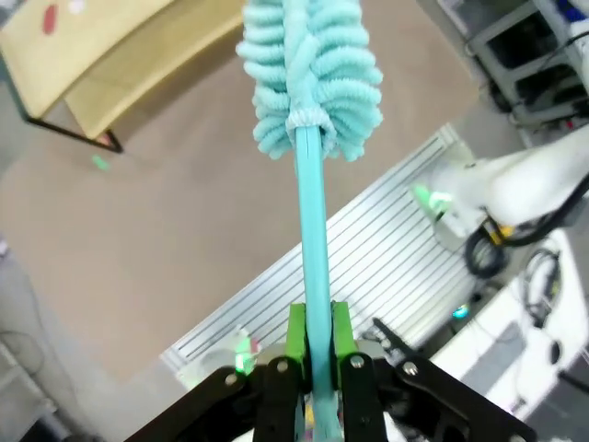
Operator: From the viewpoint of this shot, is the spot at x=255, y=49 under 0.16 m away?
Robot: yep
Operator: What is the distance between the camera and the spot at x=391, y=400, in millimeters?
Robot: 97
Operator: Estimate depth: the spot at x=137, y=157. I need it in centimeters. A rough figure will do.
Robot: 65
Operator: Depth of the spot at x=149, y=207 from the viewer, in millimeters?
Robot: 660
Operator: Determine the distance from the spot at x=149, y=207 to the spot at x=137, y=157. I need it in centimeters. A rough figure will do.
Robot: 11
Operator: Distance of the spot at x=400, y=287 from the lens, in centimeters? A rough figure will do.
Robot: 91
